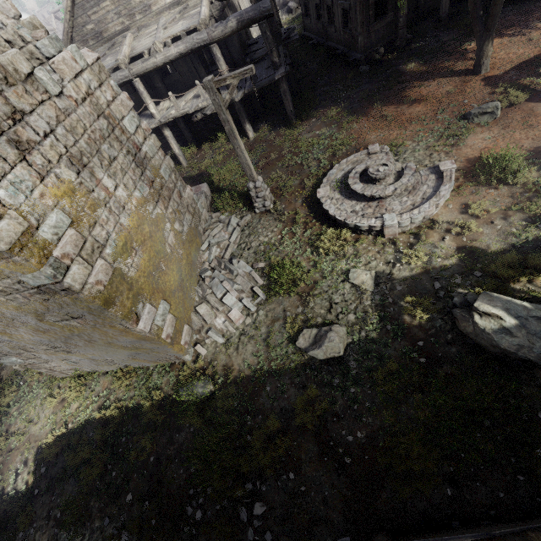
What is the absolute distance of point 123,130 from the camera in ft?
25.0

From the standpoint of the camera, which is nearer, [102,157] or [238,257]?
[102,157]

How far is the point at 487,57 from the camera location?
10.4 metres

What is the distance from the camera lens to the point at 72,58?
251 inches

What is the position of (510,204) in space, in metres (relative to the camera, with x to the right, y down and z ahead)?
(6.60, -1.80, 7.42)

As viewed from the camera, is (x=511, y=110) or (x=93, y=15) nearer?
(x=511, y=110)

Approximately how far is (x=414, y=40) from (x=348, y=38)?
338 cm

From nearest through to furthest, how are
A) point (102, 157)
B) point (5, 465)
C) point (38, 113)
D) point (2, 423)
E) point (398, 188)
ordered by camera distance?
point (38, 113) < point (102, 157) < point (398, 188) < point (5, 465) < point (2, 423)

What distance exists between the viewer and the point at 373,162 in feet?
30.9

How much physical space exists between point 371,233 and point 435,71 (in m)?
9.58

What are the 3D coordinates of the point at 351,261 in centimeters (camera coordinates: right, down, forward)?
(248, -27, 830)

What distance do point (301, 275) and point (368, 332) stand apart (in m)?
2.69

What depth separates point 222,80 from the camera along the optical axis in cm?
777

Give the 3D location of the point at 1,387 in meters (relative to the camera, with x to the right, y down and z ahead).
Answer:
(-11.28, 4.91, 11.34)

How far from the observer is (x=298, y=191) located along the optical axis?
1109cm

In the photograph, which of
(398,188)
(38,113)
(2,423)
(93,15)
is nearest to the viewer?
(38,113)

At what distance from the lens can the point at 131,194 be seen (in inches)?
292

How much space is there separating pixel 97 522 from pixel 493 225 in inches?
508

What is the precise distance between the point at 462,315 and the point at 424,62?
43.7 feet

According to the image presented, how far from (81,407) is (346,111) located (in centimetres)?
1623

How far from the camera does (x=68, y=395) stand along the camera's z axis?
9.47 meters

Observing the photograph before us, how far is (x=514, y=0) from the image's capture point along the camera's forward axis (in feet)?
42.4

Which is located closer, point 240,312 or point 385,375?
point 385,375
